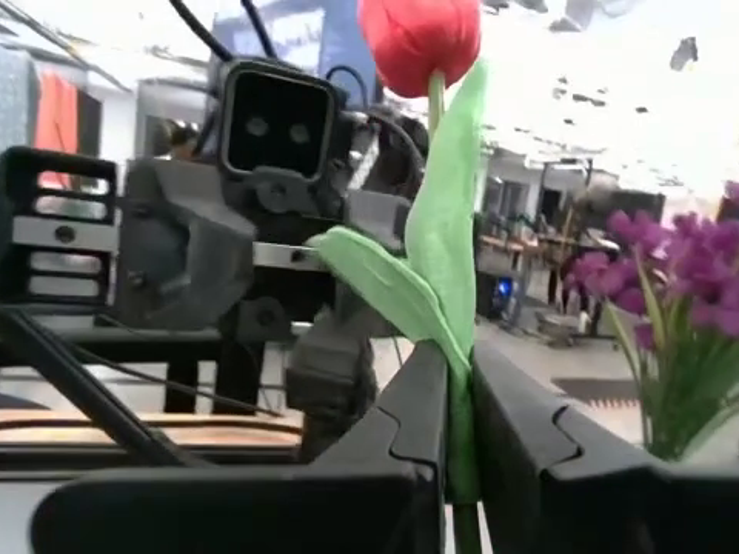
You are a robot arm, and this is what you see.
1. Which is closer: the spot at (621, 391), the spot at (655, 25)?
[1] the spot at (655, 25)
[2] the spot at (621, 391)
[2]
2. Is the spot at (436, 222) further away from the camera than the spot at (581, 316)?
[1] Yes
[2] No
[2]
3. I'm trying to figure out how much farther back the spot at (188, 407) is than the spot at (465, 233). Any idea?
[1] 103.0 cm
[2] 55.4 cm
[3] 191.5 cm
[2]
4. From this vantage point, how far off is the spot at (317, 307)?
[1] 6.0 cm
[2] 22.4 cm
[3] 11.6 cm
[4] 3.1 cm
[2]
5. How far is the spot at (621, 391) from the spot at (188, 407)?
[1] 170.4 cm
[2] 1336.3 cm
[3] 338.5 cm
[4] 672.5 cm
[3]
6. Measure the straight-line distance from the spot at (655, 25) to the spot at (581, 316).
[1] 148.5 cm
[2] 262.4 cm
[2]
